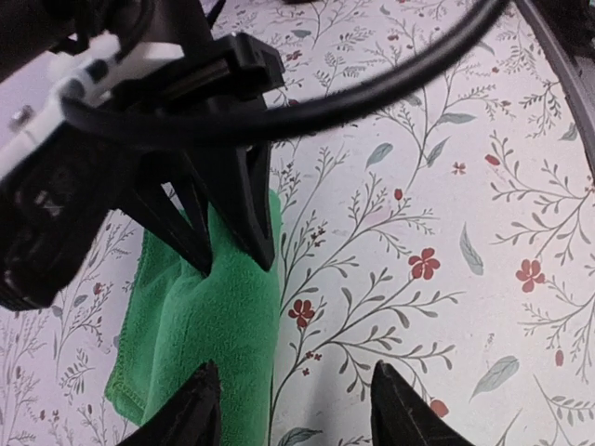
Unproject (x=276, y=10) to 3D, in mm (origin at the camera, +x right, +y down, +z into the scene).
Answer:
(-26, -295, 383)

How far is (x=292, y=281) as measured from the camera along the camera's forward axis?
185 millimetres

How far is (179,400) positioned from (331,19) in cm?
38.6

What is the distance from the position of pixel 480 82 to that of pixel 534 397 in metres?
0.227

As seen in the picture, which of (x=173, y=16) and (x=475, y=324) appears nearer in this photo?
(x=173, y=16)

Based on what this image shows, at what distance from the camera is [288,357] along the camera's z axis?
16.4cm

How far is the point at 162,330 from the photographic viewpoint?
133 mm

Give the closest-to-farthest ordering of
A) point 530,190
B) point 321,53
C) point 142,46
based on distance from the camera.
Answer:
point 142,46, point 530,190, point 321,53

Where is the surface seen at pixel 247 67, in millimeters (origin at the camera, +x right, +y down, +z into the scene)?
(-16, -52, 100)

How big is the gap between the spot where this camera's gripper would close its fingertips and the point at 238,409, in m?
0.045

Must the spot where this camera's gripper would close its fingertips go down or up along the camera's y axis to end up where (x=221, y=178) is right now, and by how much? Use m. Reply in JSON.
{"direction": "up", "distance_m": 0.067}

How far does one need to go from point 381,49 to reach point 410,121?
0.104 meters

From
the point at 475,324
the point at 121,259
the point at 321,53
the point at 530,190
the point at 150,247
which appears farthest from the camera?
the point at 321,53

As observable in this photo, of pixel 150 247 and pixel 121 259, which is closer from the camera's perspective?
pixel 150 247

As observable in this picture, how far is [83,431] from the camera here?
17.3cm

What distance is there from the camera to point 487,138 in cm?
18.7

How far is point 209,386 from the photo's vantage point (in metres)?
0.083

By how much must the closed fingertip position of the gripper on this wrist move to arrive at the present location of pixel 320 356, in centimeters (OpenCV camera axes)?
(1.3, 2.2, 6.5)

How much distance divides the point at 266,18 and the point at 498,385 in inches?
18.33

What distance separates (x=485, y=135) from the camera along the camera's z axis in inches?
7.43

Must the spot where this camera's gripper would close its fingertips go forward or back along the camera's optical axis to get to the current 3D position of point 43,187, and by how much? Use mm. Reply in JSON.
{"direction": "back", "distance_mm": 46}

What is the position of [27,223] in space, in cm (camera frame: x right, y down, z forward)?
(-5.0, 0.1, 4.4)

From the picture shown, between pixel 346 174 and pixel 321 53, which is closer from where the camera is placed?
pixel 346 174

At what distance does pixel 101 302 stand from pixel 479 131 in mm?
322

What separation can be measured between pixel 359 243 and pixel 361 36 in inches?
9.09

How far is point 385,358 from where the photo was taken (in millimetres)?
148

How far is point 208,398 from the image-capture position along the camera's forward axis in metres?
0.081
